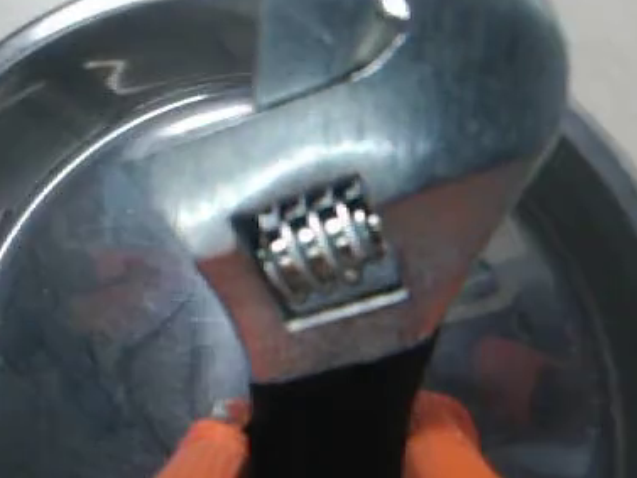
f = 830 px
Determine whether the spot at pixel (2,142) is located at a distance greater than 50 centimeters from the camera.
No
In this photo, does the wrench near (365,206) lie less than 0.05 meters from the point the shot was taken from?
No
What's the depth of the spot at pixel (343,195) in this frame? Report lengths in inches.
Around 3.6 inches.
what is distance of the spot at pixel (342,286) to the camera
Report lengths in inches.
3.9 inches from the camera.
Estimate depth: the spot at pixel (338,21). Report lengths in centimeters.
I'd estimate 8.8 centimeters.
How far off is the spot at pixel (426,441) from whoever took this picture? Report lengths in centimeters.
Depth: 10.2 centimeters.
